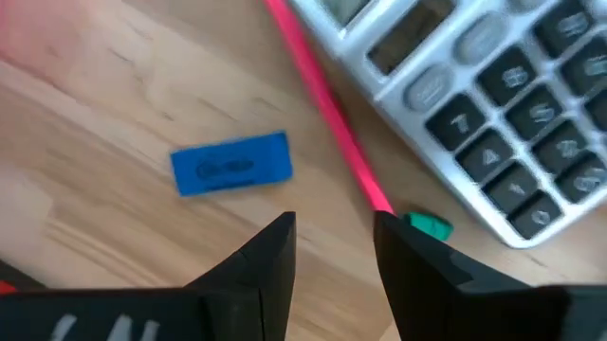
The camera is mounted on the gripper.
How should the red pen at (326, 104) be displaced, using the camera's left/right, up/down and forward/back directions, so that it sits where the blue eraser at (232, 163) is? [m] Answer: left by 0.041 m / down by 0.024 m / forward by 0.010 m
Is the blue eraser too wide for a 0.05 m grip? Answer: no
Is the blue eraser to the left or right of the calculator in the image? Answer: left
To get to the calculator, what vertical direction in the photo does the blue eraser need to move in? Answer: up
